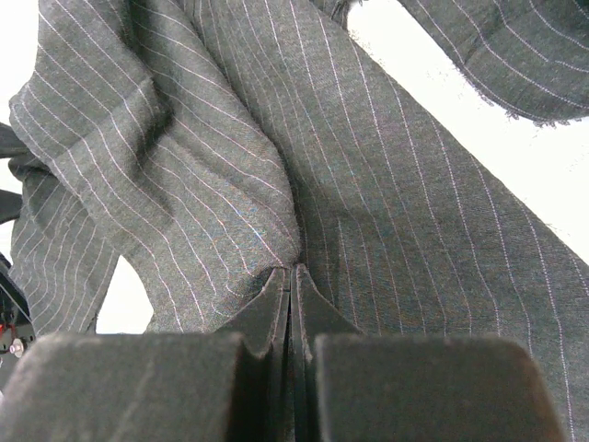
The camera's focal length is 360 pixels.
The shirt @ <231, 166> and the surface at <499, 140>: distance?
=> I get 132 mm.
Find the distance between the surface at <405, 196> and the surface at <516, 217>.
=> Approximately 49 mm.
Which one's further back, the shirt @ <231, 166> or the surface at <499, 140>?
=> Looks like the shirt @ <231, 166>.
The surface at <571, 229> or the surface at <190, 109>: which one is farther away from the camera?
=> The surface at <190, 109> lies farther out.
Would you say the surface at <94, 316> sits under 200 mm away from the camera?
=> No
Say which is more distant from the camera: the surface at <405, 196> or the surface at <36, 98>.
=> Looks like the surface at <36, 98>.
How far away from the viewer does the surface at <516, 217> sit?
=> Somewhere near 160 mm.
